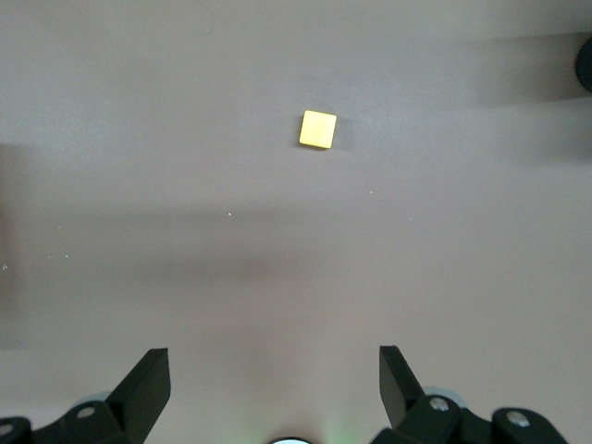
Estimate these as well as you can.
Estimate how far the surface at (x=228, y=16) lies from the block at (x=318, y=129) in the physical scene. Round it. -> Best guess: 23 cm.
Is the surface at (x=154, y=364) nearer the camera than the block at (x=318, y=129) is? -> yes
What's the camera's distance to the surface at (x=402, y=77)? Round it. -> Approximately 57 cm.
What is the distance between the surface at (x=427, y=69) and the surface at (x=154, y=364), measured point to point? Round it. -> Just about 59 cm.
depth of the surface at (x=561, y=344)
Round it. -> The camera is 65 cm from the surface at (x=561, y=344).
